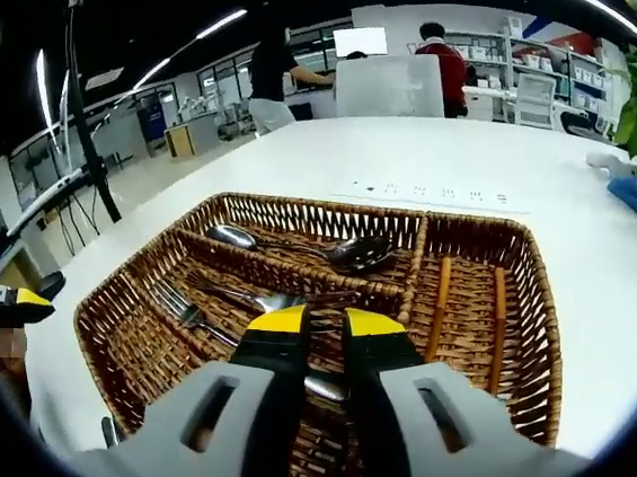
- the fork located at (189,314) observed depth (centimeters): 18.7
- nearer of the spot at (202,105) and the spot at (304,237): spot at (304,237)
- the spot at (160,274) farther than the spot at (484,263) by (centimeters): 5.4
- larger camera distance the spot at (379,302) or the spot at (209,95): spot at (209,95)
- distance camera to the spot at (369,326) (centimeters): 9.6
- d(the spot at (209,95), the fork located at (189,314)) (centimeters): 613.6
